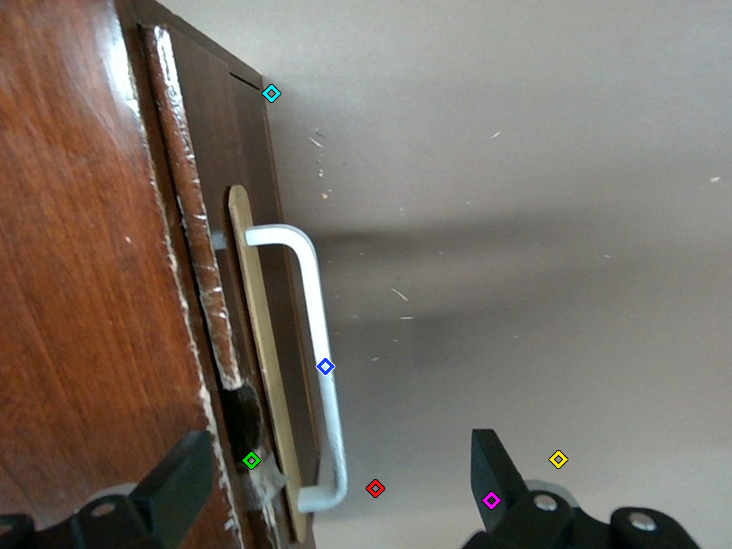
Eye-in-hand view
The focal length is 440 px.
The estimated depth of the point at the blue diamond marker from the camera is 23.1 centimetres.
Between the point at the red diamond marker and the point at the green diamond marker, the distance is 28.5 centimetres.
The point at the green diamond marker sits 19.7 centimetres from the camera.
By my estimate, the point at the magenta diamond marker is 12.4 centimetres from the camera.
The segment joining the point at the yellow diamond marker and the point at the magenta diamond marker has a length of 37.1 centimetres.
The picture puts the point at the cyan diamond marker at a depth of 33.5 centimetres.
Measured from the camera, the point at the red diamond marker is 44.4 centimetres away.
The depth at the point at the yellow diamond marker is 44.0 centimetres.
